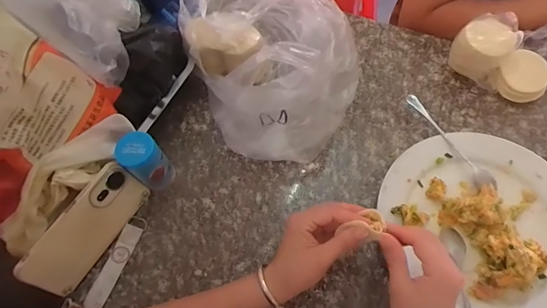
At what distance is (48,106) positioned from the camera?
45.6 centimetres

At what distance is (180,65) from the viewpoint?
57.1 centimetres

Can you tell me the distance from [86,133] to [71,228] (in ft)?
0.387

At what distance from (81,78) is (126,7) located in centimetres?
10.9

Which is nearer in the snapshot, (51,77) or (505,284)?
(505,284)

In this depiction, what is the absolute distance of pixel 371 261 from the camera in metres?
0.453

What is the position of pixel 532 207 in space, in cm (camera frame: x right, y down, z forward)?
(32.6, 6.7, 44.8)

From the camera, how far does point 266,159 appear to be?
0.514 metres

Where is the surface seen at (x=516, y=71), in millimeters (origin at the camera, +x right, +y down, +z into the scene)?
(355, -121, 517)

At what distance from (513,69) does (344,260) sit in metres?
0.372

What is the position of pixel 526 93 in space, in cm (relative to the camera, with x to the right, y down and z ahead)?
(36.6, -8.7, 51.4)

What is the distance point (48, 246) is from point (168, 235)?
13.6 cm

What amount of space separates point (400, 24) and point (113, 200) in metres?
0.551

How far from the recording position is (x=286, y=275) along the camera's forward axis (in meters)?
0.383

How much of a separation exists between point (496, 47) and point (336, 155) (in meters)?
0.270

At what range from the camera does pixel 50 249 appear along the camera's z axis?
0.443 metres

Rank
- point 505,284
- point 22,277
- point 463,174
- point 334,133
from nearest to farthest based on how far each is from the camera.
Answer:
1. point 505,284
2. point 22,277
3. point 463,174
4. point 334,133

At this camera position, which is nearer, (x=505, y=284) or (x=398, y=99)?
(x=505, y=284)

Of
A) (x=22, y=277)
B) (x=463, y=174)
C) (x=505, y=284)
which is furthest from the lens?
(x=463, y=174)

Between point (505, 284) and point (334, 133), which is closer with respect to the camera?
point (505, 284)

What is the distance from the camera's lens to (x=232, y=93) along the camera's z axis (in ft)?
1.479

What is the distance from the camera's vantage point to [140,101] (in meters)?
0.547

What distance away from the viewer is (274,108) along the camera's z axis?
0.484 meters
